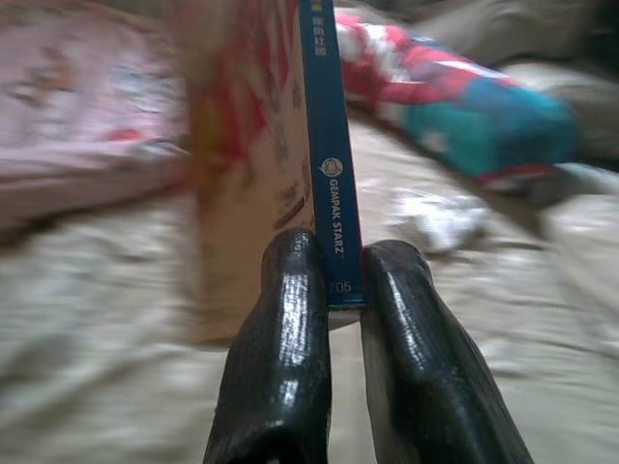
the spot at pixel (394, 210) depth = 28.6 inches
range the spot at pixel (514, 188) to the spot at pixel (295, 276) = 32.2 inches
distance the spot at pixel (111, 93) to the spot at pixel (147, 323) = 23.1 inches
the spot at pixel (295, 276) depth (from camera) = 3.0 inches
the spot at pixel (75, 325) depth = 17.4 inches
the spot at pixel (394, 210)–the spot at pixel (75, 325) distance = 20.8 inches
distant one of the spot at pixel (229, 378), the spot at pixel (514, 188) = the spot at pixel (514, 188)
distance from camera to the spot at pixel (111, 93) = 32.3 inches
